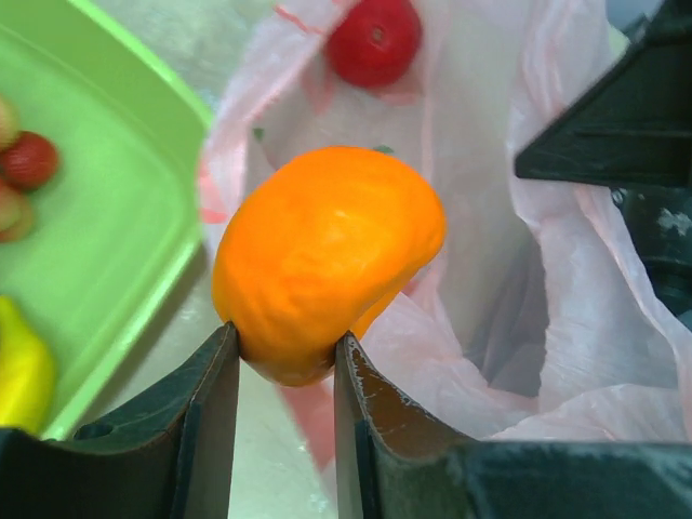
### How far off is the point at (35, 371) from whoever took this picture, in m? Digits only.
0.258

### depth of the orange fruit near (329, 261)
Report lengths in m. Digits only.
0.140

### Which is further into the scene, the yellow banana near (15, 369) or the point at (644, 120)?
yellow banana near (15, 369)

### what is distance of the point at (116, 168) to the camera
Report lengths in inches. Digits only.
12.5

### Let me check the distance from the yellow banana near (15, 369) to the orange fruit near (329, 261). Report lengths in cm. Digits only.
22.6

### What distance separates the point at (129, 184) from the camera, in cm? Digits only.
31.9

